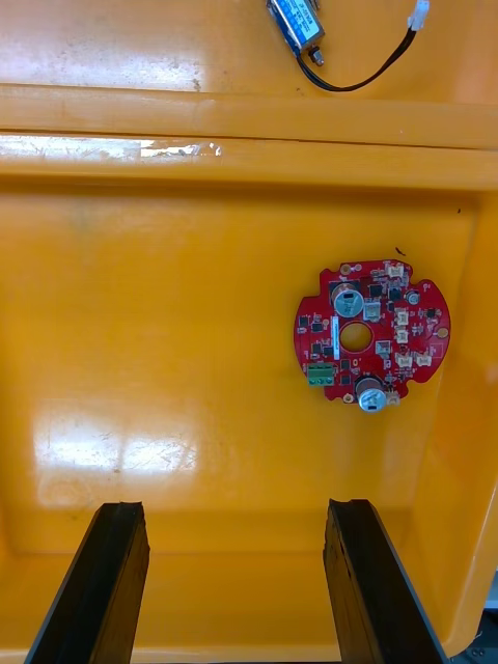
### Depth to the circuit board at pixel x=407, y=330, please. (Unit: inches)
9 inches

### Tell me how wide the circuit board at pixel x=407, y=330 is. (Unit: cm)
9 centimetres

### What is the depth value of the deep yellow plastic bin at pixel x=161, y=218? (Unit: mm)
227 millimetres

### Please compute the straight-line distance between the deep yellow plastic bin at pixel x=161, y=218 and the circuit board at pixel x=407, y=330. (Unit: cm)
15 centimetres

